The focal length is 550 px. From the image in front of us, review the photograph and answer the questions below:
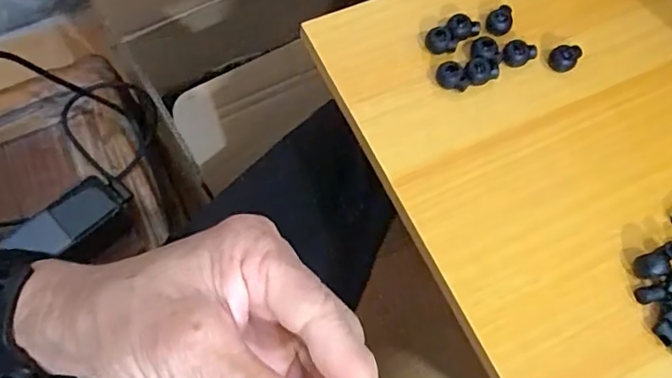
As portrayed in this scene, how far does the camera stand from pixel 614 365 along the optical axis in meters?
0.295

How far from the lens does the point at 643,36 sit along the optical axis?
0.388m

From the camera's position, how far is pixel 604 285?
0.313 meters

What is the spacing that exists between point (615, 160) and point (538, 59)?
3.27 inches

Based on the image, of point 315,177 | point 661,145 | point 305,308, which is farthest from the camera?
point 315,177

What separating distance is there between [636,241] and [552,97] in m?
0.105

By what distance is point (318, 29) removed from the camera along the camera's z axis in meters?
0.373

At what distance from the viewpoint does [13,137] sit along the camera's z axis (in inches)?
24.87

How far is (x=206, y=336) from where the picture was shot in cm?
17.9

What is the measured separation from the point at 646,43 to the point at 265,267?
0.336 meters

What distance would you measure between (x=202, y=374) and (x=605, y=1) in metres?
0.380

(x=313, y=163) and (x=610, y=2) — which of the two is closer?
(x=610, y=2)

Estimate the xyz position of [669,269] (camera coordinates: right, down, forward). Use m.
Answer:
(0.189, 0.045, 0.311)

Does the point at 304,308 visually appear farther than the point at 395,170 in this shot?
No

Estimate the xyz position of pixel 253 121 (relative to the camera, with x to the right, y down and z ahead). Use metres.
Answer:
(-0.097, -0.079, 0.649)

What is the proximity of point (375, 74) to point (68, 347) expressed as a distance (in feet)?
0.799

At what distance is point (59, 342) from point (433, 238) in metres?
0.199

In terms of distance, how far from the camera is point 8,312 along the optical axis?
21.5cm

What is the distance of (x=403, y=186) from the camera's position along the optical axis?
331 millimetres

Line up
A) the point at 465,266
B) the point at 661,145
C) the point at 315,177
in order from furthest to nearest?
the point at 315,177 > the point at 661,145 > the point at 465,266

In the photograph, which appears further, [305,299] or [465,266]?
[465,266]

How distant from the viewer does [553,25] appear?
386mm

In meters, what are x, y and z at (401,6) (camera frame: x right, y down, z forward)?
(0.046, -0.128, 0.385)
